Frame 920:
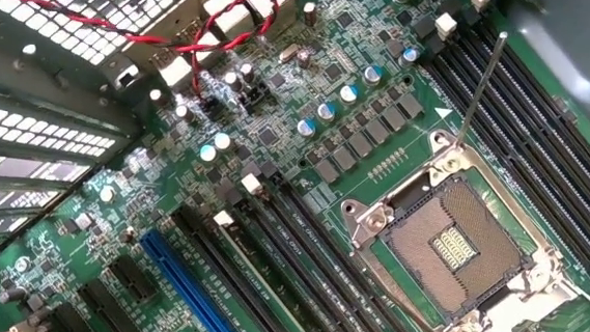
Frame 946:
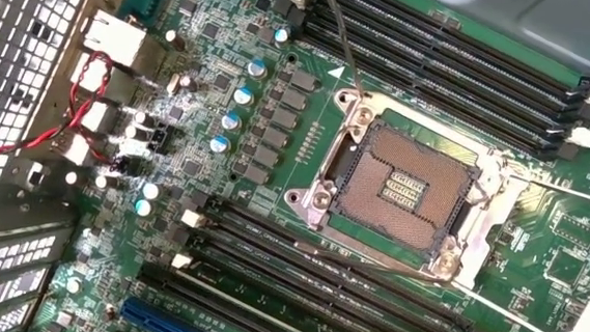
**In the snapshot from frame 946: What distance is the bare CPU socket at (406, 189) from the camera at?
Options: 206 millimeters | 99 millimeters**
206 millimeters

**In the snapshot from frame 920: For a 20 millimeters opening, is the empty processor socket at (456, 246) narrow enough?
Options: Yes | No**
No

